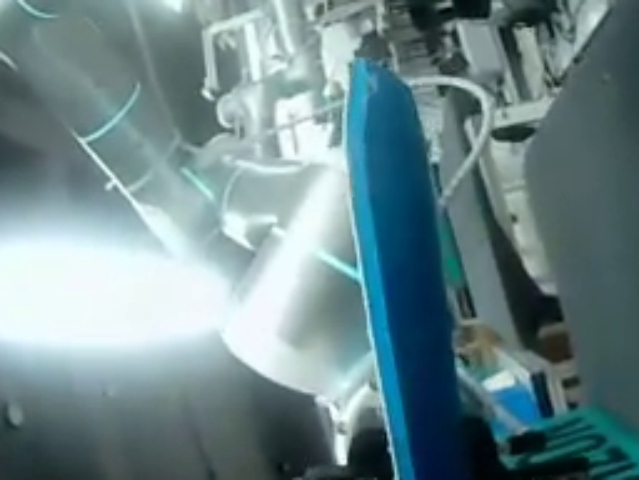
farther object (the spot at (51, 358) | the spot at (373, 433)) = spot at (51, 358)
sensor-to-spot at (637, 461) distance (meters) = 0.4
the spot at (51, 383) camera depth (meters) = 2.4
the spot at (193, 451) depth from viewpoint (meters) = 3.7
the spot at (620, 461) camera range (meters) = 0.4
the spot at (637, 461) / the spot at (373, 433) distance (meters) = 0.3
